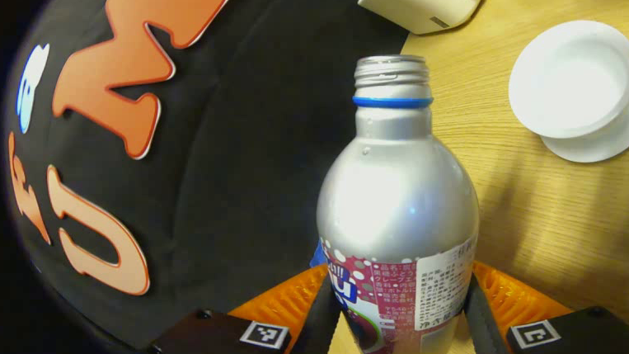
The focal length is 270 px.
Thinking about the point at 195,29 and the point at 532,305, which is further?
the point at 195,29

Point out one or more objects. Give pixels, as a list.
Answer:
- silver aluminium water bottle (397, 205)

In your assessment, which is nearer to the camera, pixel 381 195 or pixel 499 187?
pixel 381 195

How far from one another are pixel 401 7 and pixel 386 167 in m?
0.35

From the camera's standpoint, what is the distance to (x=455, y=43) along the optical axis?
0.897 feet

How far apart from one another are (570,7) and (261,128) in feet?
1.38

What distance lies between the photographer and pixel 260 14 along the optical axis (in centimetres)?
33.3

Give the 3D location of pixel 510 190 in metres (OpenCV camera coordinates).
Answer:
(0.134, 0.014, 0.146)

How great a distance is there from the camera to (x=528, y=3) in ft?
0.52

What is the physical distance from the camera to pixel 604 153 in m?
0.07

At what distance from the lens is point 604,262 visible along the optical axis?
0.217ft

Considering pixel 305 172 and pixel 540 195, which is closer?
pixel 540 195

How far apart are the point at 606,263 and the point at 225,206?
42.8 centimetres

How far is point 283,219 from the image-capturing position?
421 millimetres

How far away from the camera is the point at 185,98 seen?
12.93 inches

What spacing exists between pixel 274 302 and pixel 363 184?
7.2 cm

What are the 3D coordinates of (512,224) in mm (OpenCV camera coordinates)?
(127, 40, 136)

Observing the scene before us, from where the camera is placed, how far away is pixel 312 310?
0.322 feet
